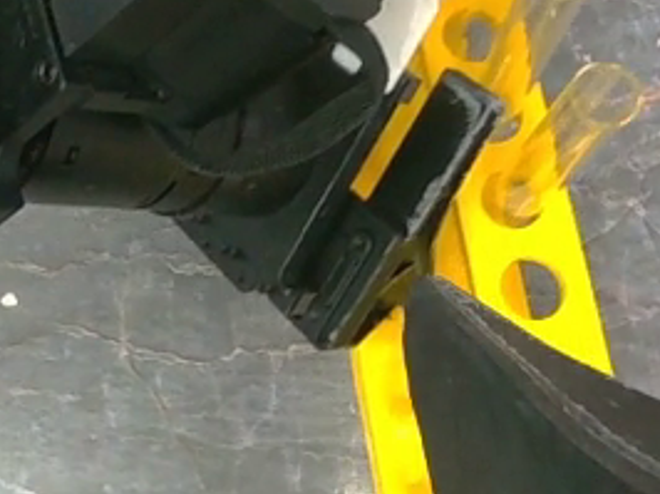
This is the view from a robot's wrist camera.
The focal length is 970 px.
Compute the depth of pixel [98, 13] in camera coordinates. Measure in centimetres. Leave out the unit. -> 19.3
Compute the depth of pixel [643, 103] in camera coordinates. Measure in centimetres. Leave out the unit. -> 46.1
Compute the depth of pixel [462, 142] in camera coordinates. Measure in centimetres. Leave out the unit. -> 30.7
Compute the depth of pixel [388, 314] in camera coordinates. Measure in centimetres. Leave out the unit. -> 36.3
